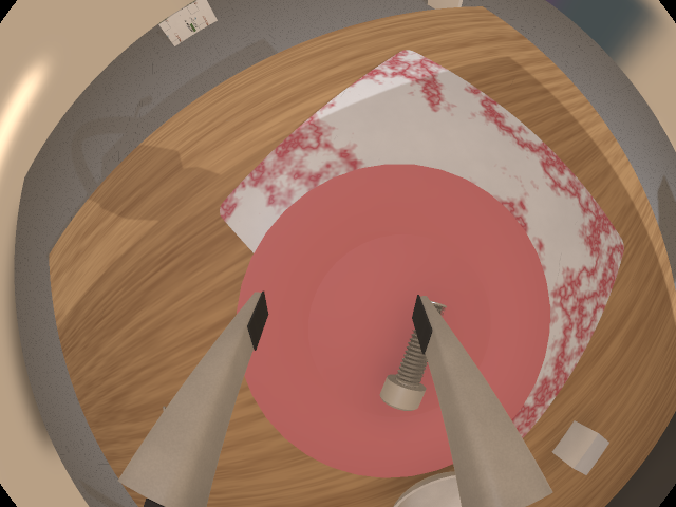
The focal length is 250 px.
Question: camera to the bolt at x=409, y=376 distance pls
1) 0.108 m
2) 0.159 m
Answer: 2

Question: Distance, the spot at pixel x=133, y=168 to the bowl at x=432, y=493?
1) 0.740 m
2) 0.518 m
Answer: 2

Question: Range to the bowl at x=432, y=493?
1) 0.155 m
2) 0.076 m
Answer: 1

